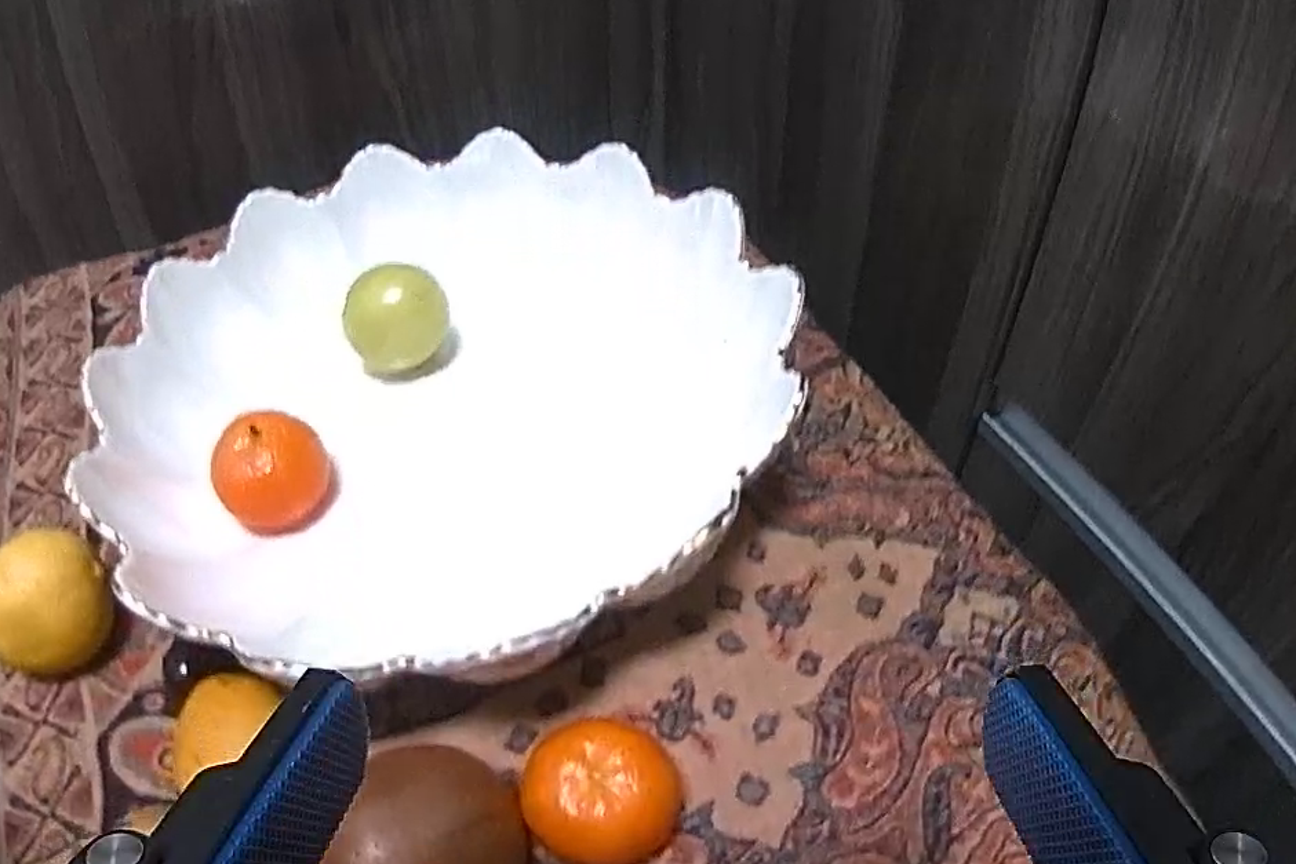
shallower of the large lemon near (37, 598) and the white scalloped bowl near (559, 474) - the large lemon
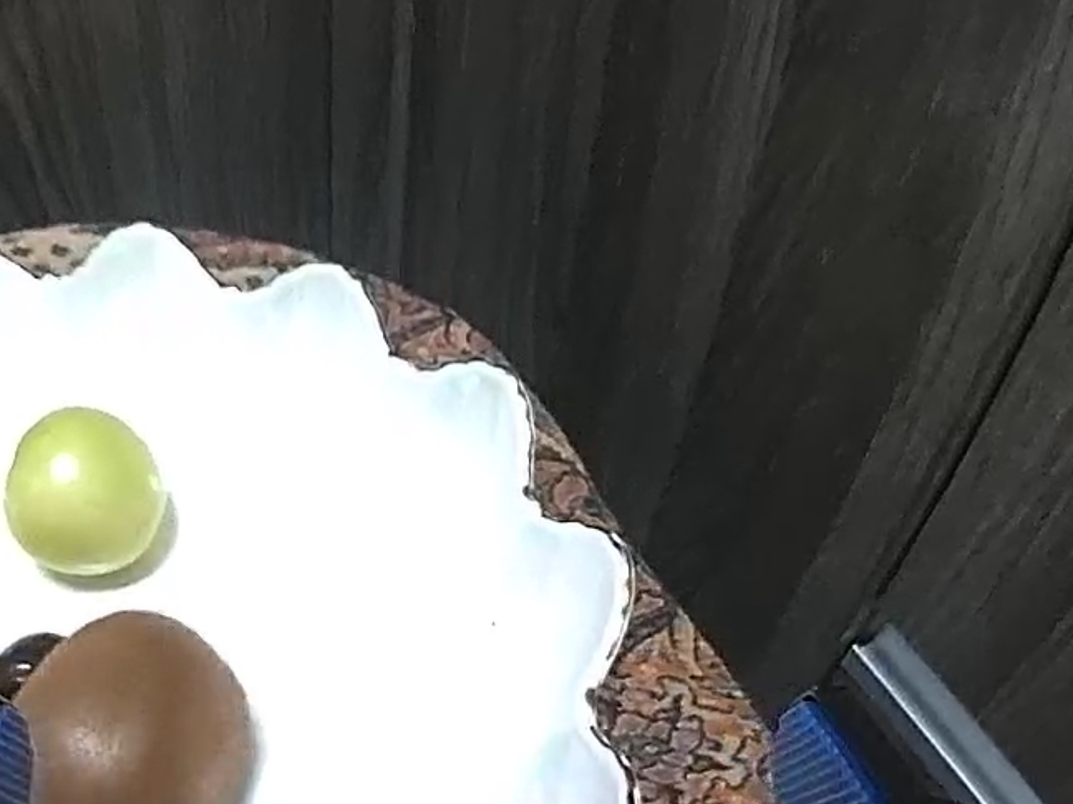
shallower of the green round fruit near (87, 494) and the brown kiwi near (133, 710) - the brown kiwi
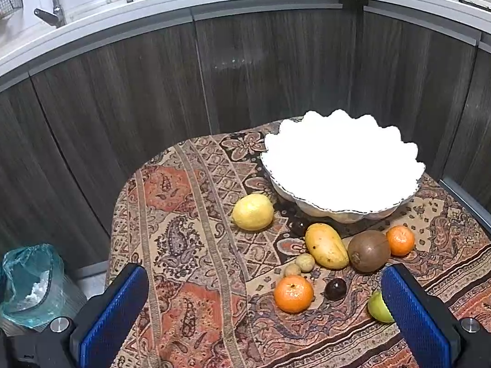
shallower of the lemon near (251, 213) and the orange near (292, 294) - the orange
